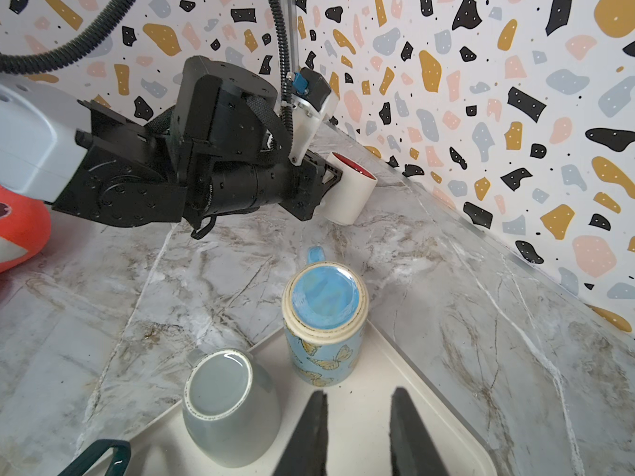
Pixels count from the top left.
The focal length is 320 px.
Query: How far must I push the gripper forward so the fingertips line up with the tray seen at (453, 438)? [m] Tell me briefly.
Result: Close to 0.145 meters.
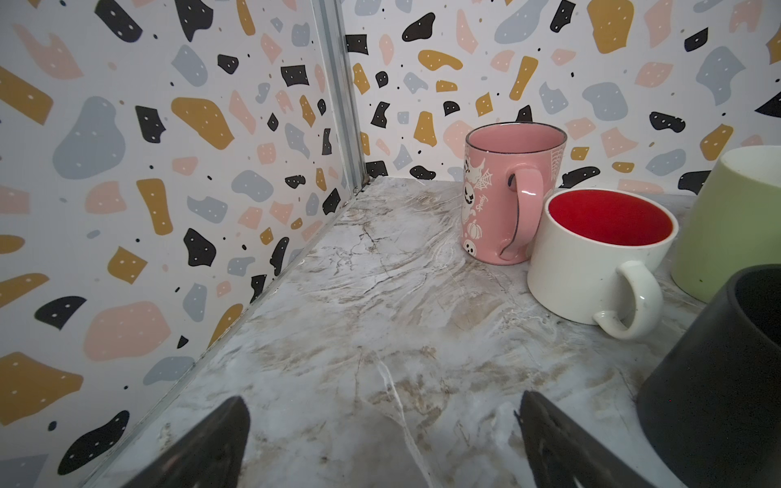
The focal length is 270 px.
Query: How far must I push the gripper forward so the fingertips line up with the pink mug seen at (509, 190)? [m] Tell me briefly.
Result: Close to 0.171 meters.
